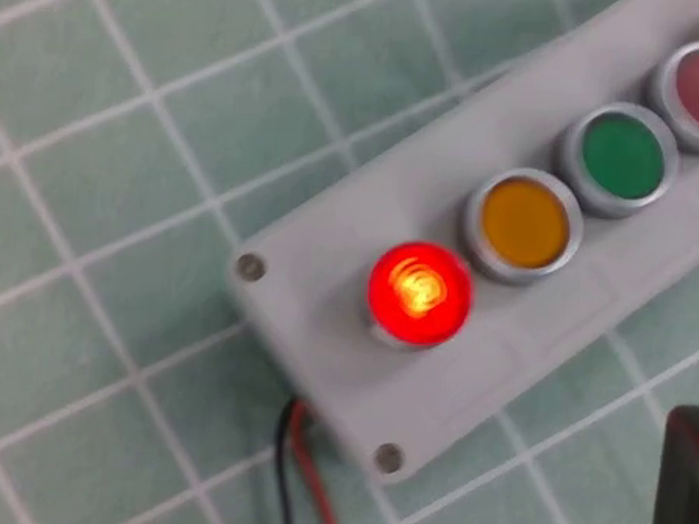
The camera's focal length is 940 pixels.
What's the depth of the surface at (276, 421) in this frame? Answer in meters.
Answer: Its depth is about 0.298m.
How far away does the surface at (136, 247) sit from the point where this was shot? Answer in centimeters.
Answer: About 30.4cm.
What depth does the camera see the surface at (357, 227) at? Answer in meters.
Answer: It's 0.246m away.
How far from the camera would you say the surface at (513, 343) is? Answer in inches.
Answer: I'd say 9.6in.
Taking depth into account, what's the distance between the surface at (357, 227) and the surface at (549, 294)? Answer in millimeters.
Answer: Around 54mm, point to point.
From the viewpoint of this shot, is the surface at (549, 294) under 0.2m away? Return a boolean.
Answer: False
